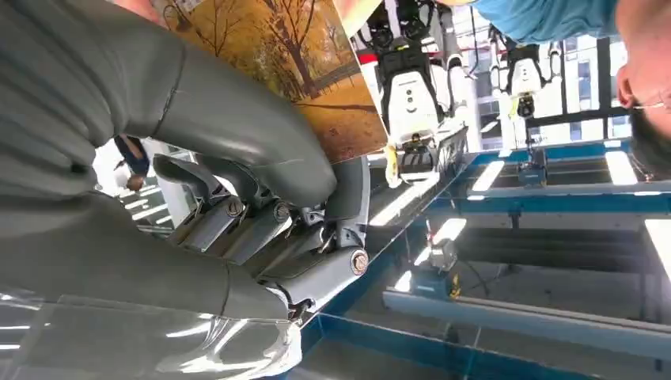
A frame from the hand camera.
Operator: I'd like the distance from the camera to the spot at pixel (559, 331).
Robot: 1.92 meters
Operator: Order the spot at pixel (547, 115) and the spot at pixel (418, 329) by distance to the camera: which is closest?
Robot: the spot at pixel (418, 329)
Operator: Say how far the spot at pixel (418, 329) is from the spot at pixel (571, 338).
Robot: 0.86 meters
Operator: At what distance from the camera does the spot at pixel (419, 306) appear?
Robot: 2.32 meters
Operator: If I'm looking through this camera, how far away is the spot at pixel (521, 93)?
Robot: 3.49 meters
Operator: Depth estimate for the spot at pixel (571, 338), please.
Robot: 1.90 meters
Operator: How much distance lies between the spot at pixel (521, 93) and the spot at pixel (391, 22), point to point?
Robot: 2.25 meters
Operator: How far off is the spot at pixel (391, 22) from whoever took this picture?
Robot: 1.90 meters
